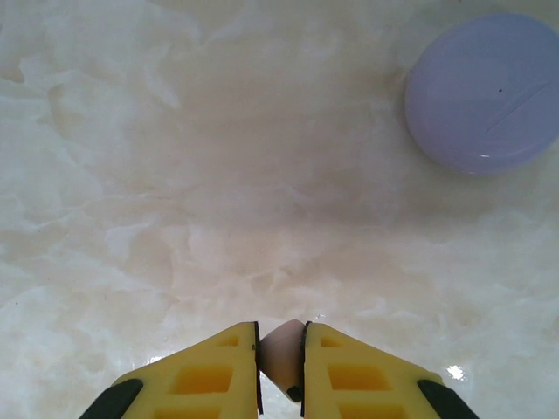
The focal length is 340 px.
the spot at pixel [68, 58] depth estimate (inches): 5.5
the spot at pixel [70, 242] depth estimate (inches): 5.9
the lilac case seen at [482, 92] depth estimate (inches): 4.1
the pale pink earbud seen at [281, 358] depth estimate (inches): 3.6
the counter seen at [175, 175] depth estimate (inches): 5.5
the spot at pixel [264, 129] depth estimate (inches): 5.2
